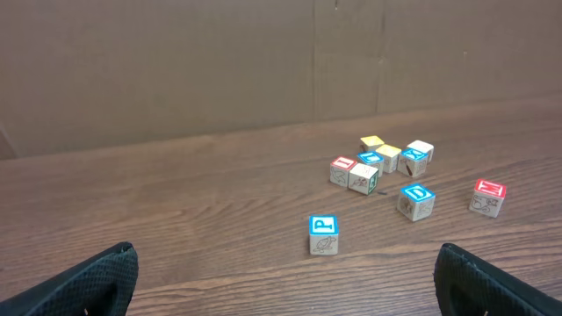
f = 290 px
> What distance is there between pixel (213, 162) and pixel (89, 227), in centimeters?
20.8 cm
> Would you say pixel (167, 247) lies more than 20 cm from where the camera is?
yep
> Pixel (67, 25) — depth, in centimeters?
50.2 cm
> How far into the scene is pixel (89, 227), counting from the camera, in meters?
0.377 m
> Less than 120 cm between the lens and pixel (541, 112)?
yep
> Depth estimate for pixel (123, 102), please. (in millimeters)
574 mm
